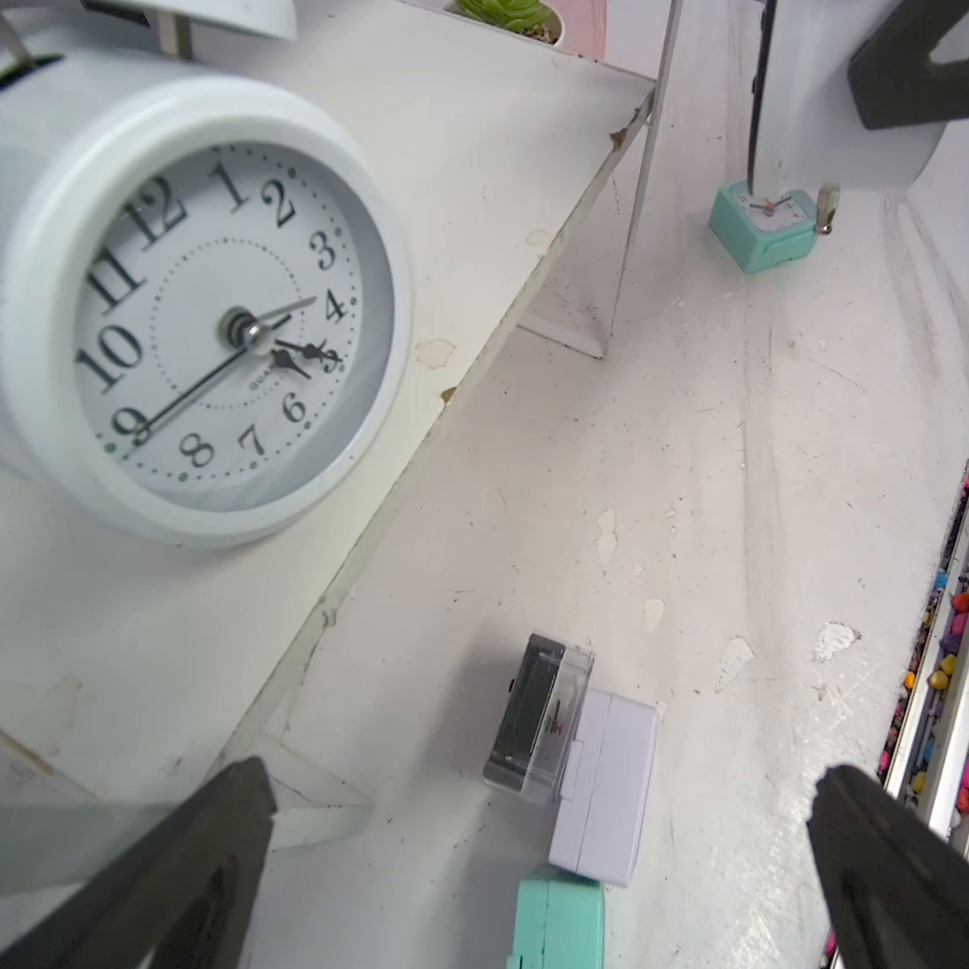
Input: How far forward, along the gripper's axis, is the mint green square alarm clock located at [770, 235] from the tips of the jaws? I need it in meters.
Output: 0.371 m
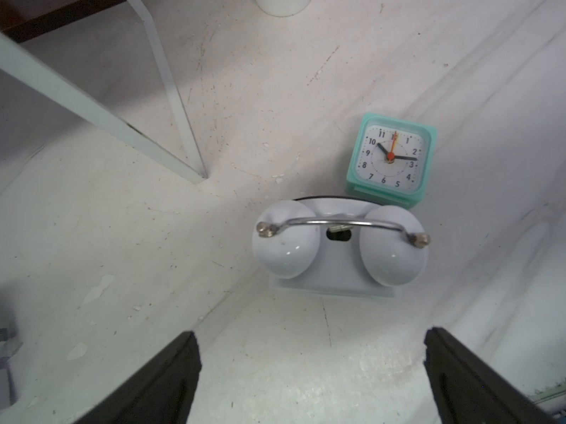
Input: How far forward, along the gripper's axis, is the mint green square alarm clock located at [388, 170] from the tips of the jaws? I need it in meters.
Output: 0.119 m
